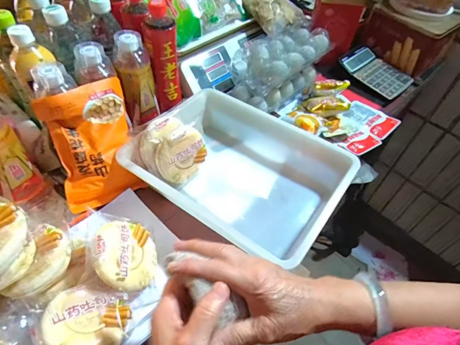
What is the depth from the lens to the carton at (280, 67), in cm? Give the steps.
Opposite edges: (233, 97), (325, 30)
Physical size across the view ≈ 25.8 cm
Apparent size = sqrt((325 - 233)^2 + (97 - 30)^2) = 114 px
Focal length ≈ 310 px
Distance from the camera = focal length * physical size / apparent size = 310 * 25.8 / 114 = 70.2 cm
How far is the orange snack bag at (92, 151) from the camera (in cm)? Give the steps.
Opposite edges: (73, 88), (107, 203)
Physical size across the view ≈ 19.8 cm
Apparent size = sqrt((107 - 73)^2 + (203 - 88)^2) = 120 px
Distance from the camera = focal length * physical size / apparent size = 310 * 19.8 / 120 = 51.1 cm
